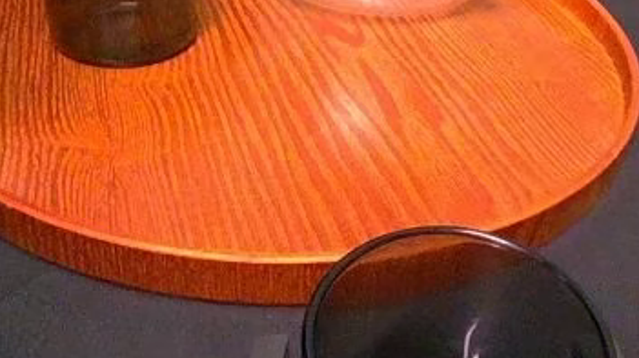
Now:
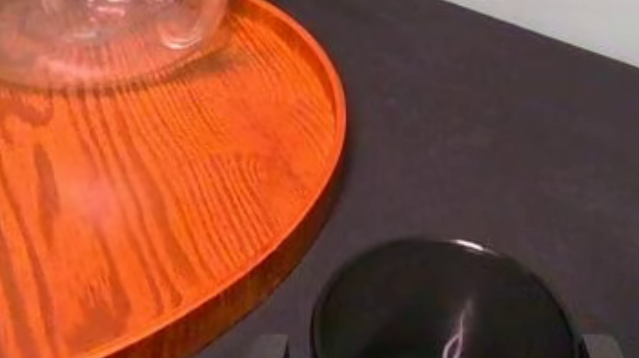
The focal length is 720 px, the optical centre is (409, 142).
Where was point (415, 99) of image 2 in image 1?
out of view
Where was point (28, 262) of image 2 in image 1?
[390, 153]
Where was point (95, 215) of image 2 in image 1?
[431, 120]
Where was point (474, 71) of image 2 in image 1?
out of view
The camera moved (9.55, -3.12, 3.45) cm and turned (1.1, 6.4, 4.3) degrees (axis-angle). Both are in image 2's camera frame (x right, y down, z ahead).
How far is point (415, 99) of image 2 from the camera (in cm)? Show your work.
Match in image 1: out of view, so can't triangulate
Depth by eye: about 38.0 cm
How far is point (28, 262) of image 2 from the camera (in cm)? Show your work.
Match in image 1: (390, 153)
Lens distortion: small
With the camera's turn undone = (390, 153) rotated by (-1.1, -6.4, -4.3) degrees = (310, 171)
Parallax in x = 310 - 28 = 282 px
Pixels from centre = 310 - 409 = -99 px
Depth = (focal length * move right - pixels from centre * move ahead) / parallax = (720 * 9.55 - (-99) * 3.45) / 282 = (6876 - (-341.55)) / 282 = 7217.55 / 282 = 25.6 cm
